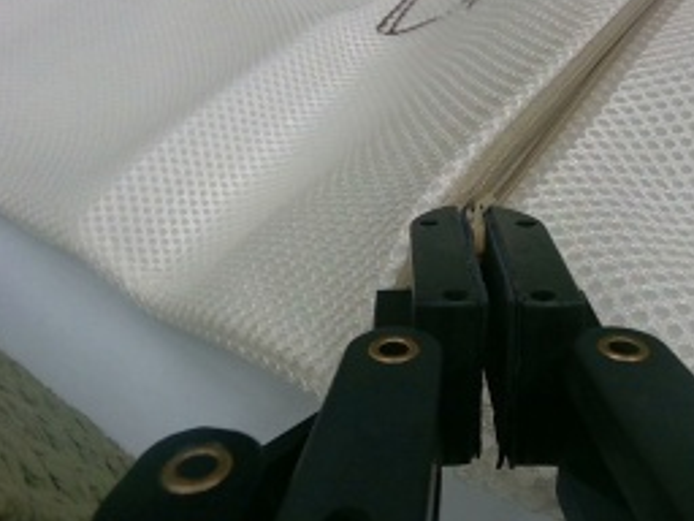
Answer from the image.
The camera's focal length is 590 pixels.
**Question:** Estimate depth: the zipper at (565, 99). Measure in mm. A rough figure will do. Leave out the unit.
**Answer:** 160

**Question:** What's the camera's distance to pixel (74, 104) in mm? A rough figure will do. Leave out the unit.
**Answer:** 285

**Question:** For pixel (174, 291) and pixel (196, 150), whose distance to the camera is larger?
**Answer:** pixel (196, 150)

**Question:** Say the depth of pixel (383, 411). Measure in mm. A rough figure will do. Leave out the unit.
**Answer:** 67

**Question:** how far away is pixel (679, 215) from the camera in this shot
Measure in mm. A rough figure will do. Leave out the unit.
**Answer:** 129

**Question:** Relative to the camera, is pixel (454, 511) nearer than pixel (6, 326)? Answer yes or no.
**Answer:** Yes.

